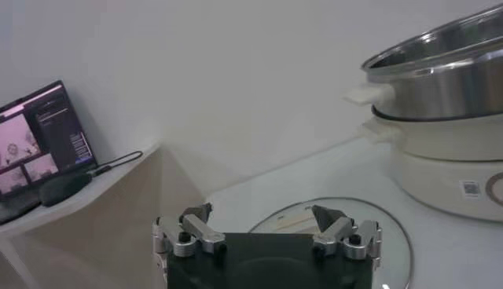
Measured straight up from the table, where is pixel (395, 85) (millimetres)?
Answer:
Around 189mm
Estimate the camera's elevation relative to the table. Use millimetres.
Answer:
Around 288mm
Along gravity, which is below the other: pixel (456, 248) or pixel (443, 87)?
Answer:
Pixel (456, 248)
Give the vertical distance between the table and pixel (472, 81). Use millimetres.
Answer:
Around 181mm
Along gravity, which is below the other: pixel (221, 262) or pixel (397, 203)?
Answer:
Pixel (397, 203)
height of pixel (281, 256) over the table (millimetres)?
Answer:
Around 205mm
